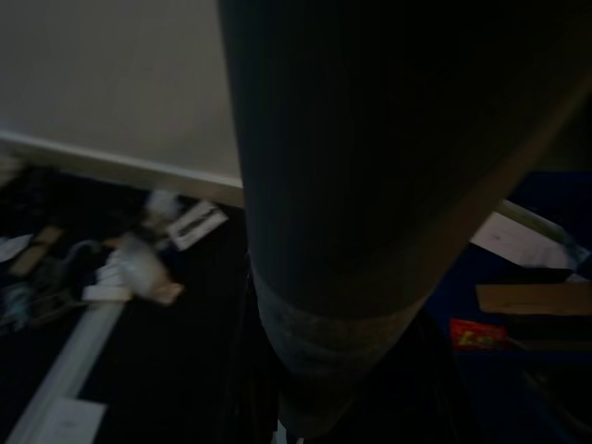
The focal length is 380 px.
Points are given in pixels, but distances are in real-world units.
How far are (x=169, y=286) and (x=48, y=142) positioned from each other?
471 millimetres

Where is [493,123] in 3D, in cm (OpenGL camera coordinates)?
(1.9, 1.0, -3.6)

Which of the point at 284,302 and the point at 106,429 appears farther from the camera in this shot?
the point at 106,429

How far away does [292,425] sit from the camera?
0.288ft

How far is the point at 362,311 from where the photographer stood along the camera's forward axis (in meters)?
0.054

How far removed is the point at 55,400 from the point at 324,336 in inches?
31.44

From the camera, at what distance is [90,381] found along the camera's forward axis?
2.222 feet

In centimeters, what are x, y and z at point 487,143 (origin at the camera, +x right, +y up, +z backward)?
(1.9, 0.8, -3.7)

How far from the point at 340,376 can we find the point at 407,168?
0.043m

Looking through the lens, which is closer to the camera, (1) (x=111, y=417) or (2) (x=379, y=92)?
(2) (x=379, y=92)

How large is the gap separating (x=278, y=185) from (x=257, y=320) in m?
0.033

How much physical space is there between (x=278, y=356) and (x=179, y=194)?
0.878 meters

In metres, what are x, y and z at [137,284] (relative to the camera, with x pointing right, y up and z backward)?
(-0.314, -0.123, -0.736)

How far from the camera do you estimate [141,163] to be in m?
0.850

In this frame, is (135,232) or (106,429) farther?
(135,232)

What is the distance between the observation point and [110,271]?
30.40 inches

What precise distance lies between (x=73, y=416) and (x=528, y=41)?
818 millimetres

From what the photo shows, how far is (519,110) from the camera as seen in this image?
36 millimetres

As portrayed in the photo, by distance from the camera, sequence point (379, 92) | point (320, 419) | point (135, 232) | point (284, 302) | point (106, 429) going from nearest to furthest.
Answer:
point (379, 92) → point (284, 302) → point (320, 419) → point (106, 429) → point (135, 232)

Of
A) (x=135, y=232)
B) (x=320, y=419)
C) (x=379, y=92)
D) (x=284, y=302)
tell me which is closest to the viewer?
(x=379, y=92)

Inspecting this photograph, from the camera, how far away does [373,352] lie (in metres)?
0.062

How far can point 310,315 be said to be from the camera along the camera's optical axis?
57 millimetres

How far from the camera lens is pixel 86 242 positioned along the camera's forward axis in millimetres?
827
